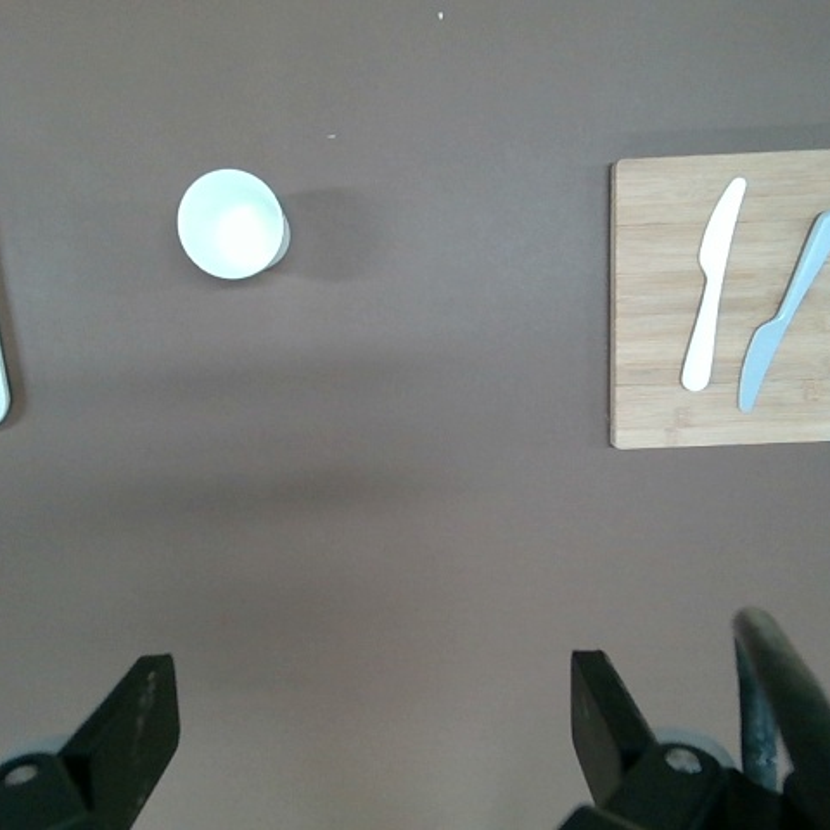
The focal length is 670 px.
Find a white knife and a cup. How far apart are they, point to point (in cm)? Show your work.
White knife: at (721, 223), depth ≈ 53.3 cm
Cup: at (234, 229), depth ≈ 50.2 cm
Offset across the image ≈ 38.2 cm
Depth offset = 53.3 − 50.2 = 3.1 cm
Distance = √(offset across the image² + depth offset²) = √(38.2² + 3.1²) = 38.3 cm
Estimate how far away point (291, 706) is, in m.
0.633
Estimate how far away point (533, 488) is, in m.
0.592
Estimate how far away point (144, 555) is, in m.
0.609
